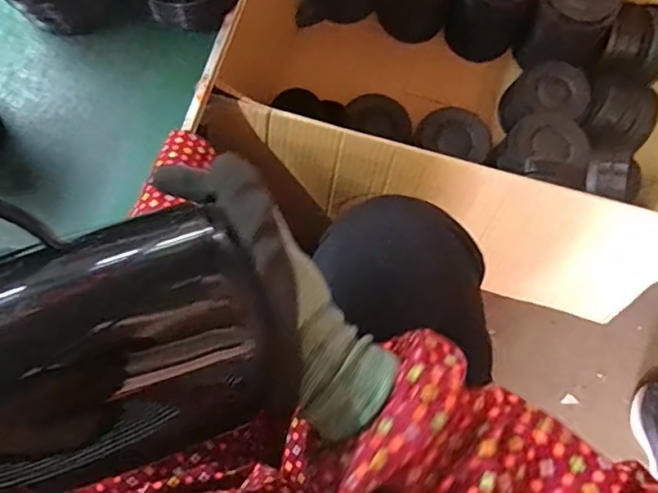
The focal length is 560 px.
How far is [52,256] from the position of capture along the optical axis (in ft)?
0.899

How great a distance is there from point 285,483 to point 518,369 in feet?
3.343

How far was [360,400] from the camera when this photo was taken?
0.289m

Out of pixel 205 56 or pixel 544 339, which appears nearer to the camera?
pixel 205 56

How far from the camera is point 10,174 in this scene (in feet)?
1.890

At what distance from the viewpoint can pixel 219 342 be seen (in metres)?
0.285

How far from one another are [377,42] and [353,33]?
0.049m

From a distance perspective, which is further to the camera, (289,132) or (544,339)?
(544,339)

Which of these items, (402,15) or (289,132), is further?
(402,15)

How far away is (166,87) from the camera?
0.605 metres

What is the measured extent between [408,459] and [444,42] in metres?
0.934

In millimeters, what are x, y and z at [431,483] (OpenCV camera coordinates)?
(52, 119, 286)

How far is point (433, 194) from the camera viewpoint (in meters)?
0.661

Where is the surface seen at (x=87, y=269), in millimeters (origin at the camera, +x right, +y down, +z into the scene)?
(-120, 12, 279)

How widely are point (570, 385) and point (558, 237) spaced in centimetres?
73.5

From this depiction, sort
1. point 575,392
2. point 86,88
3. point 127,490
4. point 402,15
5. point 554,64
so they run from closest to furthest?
1. point 127,490
2. point 86,88
3. point 554,64
4. point 402,15
5. point 575,392

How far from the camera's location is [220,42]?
1.997 ft

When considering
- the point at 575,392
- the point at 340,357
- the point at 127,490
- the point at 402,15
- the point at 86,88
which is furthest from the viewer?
the point at 575,392

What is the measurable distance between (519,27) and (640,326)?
76.8 centimetres

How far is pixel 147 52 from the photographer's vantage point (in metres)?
0.602

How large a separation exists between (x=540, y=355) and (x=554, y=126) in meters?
0.642

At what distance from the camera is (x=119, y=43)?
621mm

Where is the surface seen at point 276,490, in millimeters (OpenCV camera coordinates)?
(-39, 179, 417)
